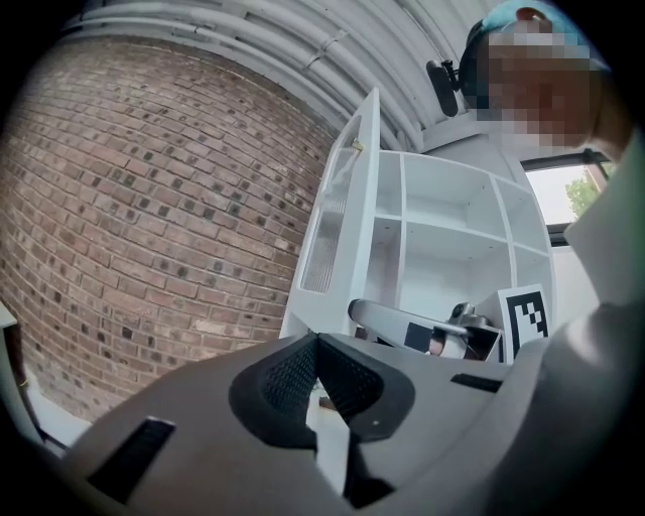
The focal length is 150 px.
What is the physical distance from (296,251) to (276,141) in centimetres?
60.0

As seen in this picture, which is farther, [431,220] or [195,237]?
[431,220]

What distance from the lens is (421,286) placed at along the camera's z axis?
1.829 ft

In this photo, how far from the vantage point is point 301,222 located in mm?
750

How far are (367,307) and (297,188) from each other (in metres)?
0.749

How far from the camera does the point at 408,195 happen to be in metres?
0.678

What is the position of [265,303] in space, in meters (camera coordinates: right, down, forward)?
(-0.237, 0.202, 0.615)

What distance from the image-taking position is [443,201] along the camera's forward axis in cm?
62.2

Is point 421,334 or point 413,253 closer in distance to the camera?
point 421,334

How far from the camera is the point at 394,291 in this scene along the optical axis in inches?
15.07

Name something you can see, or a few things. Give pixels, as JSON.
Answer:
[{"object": "door", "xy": [348, 221]}]

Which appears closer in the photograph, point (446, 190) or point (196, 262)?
point (196, 262)

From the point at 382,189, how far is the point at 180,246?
90.5 cm

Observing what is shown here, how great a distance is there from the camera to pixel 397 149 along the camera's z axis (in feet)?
3.211

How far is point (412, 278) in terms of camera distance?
57.6 cm

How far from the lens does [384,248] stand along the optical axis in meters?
0.614

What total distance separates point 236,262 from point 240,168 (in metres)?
0.410

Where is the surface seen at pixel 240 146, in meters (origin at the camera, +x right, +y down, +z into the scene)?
(-0.371, -0.509, 0.562)
